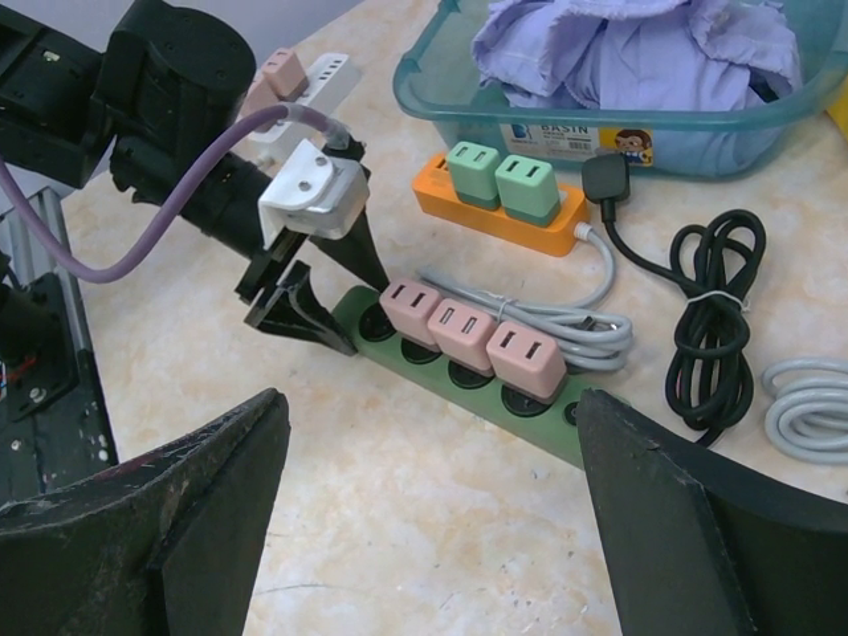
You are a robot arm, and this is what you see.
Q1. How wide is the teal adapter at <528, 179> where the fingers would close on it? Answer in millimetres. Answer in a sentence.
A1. The breadth of the teal adapter at <528, 179> is about 45 mm.

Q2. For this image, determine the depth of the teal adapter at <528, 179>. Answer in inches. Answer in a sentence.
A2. Measured from the camera, the teal adapter at <528, 179> is 16.4 in away.

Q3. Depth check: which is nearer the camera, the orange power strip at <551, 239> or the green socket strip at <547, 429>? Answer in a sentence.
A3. Comparing the orange power strip at <551, 239> with the green socket strip at <547, 429>, the nearer to the camera is the green socket strip.

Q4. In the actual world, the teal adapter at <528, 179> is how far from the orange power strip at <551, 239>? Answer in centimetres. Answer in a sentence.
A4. distance from the teal adapter at <528, 179> to the orange power strip at <551, 239> is roughly 5.6 cm

